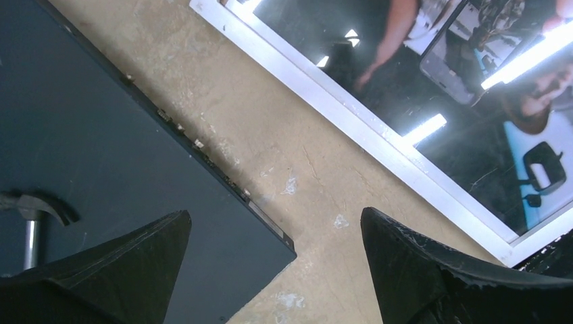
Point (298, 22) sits 0.29m from the camera.
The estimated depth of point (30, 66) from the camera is 0.25m.
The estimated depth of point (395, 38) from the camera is 0.30m.
